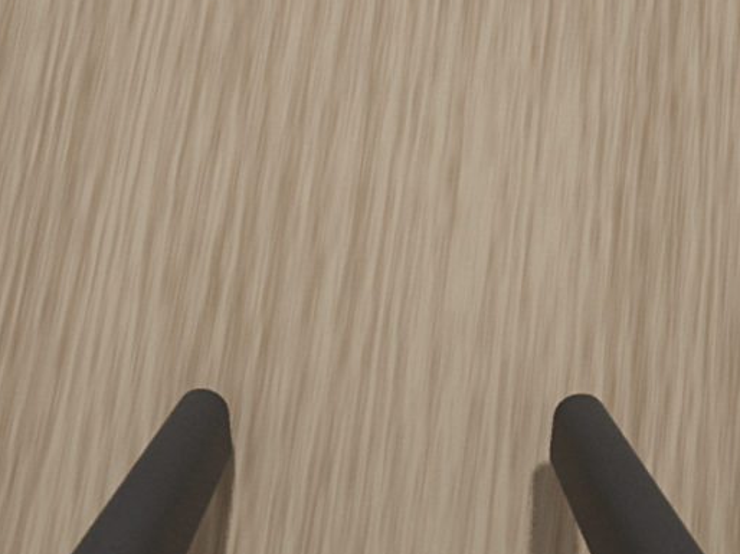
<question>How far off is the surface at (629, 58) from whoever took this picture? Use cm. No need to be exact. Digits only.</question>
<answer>16</answer>
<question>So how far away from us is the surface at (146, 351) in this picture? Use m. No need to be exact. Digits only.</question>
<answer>0.14</answer>
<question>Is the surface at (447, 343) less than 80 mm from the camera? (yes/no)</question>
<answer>No</answer>
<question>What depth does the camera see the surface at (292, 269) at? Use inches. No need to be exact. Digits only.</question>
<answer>6</answer>
